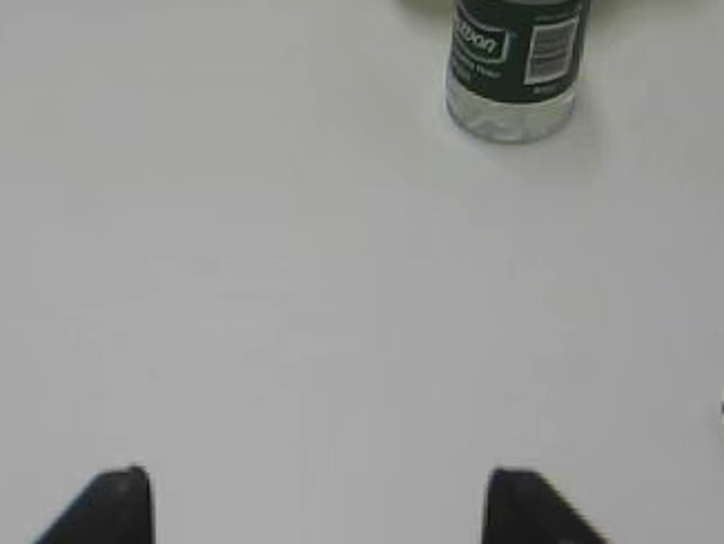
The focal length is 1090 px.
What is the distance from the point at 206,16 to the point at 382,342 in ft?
0.733

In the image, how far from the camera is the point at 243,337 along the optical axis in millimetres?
427

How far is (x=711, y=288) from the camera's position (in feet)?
1.472

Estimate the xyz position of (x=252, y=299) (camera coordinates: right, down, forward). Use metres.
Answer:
(-0.044, 0.011, 0.439)

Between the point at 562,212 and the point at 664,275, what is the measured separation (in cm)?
5.0

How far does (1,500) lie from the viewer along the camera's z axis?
1.245 ft

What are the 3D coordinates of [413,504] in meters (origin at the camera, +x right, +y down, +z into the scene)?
(0.018, 0.081, 0.383)

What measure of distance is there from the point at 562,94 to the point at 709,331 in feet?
0.399

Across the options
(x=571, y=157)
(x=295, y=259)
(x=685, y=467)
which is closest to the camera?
(x=685, y=467)

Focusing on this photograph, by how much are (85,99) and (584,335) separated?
25.6cm

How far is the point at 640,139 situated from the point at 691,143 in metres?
0.022

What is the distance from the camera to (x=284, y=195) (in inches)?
18.79

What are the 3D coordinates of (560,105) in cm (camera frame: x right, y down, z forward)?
(8.7, -7.4, 49.2)

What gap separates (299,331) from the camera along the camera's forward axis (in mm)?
430

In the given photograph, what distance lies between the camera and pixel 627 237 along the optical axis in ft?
1.526

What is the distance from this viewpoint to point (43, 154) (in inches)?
19.31

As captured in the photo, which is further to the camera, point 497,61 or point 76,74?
point 76,74

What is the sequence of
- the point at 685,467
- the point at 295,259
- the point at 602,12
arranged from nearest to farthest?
the point at 685,467 → the point at 295,259 → the point at 602,12

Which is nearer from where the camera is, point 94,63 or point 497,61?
point 497,61

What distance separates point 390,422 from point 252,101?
187 millimetres

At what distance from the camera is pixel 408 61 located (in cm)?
53.7

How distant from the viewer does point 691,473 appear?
1.295ft

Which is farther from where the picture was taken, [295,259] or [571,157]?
[571,157]
